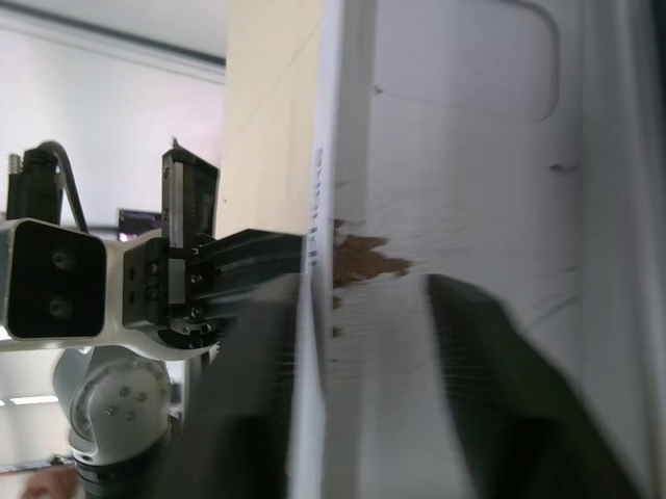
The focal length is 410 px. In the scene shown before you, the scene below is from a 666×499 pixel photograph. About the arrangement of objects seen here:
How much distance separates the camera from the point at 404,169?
0.113 meters

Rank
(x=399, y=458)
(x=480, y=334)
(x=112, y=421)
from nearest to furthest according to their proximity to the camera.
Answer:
1. (x=480, y=334)
2. (x=399, y=458)
3. (x=112, y=421)

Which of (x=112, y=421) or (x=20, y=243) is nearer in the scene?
(x=20, y=243)

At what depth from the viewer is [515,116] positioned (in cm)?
12.1

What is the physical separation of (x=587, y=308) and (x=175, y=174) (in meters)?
0.152

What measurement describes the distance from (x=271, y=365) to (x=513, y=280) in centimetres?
7.6

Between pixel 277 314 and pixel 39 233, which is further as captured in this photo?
pixel 39 233

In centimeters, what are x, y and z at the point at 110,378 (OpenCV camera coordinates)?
(-14.1, 8.5, 26.5)

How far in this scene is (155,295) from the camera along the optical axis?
162 mm

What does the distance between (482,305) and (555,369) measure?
0.017m

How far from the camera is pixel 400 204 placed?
0.112 metres

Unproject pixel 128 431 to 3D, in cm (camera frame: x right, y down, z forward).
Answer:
(-13.2, 12.2, 27.0)

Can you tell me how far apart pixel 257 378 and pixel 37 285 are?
12.7 cm

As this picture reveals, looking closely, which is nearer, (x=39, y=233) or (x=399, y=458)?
(x=399, y=458)

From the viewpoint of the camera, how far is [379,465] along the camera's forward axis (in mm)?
105

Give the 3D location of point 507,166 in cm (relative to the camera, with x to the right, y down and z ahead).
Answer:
(5.2, -2.4, 11.9)

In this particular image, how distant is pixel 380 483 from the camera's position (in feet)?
0.348

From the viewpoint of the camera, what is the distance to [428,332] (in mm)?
101

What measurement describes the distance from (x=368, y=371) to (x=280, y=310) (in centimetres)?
3.4

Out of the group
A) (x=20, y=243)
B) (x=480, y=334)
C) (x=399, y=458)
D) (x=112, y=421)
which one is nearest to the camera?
(x=480, y=334)

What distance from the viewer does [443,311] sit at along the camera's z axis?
88 mm

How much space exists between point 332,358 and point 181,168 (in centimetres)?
11.3

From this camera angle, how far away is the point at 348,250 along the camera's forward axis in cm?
10.6
